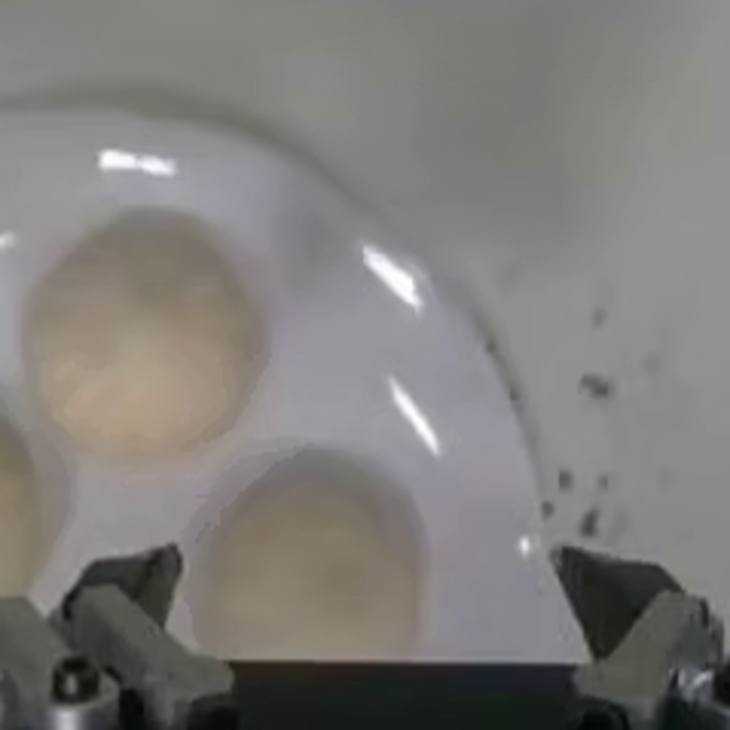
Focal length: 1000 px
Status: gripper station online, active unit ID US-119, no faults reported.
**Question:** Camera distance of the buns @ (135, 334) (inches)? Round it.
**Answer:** Approx. 14 in.

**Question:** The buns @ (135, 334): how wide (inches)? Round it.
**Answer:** Approx. 3 in.

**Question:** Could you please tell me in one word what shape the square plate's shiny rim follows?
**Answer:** Curved

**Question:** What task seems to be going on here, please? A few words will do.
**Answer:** Possibly picking up a round item from a plate

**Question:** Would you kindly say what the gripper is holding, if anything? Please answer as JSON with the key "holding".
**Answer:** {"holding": null}

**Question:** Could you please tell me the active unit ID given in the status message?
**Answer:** The active unit ID is US-119.

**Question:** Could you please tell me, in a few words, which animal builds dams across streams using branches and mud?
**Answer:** The beaver

